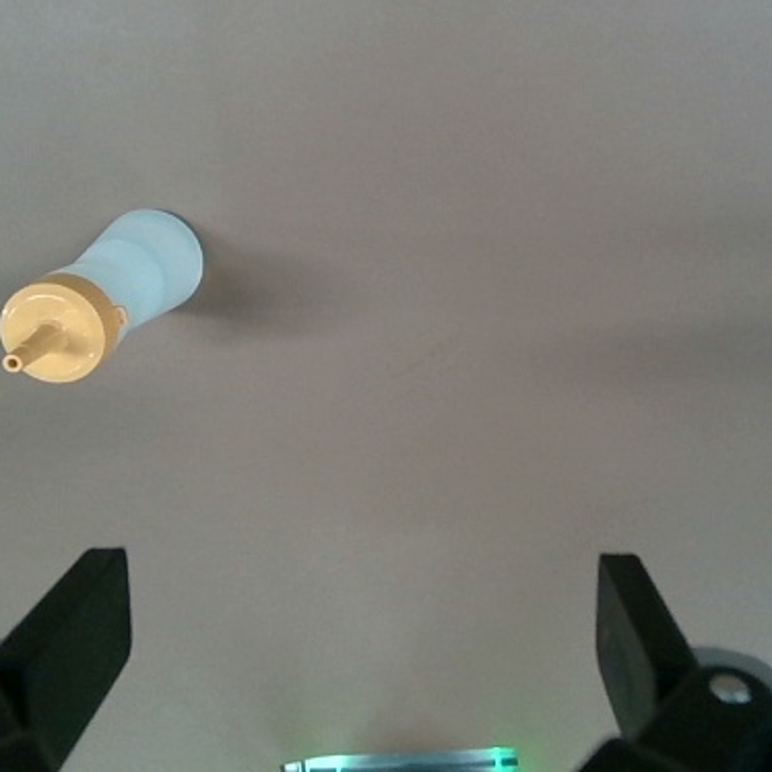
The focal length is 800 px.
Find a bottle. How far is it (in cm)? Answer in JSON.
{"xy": [60, 327], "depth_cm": 39.0}
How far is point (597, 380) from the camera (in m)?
0.562
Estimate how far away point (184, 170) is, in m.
0.525
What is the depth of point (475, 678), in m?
0.631
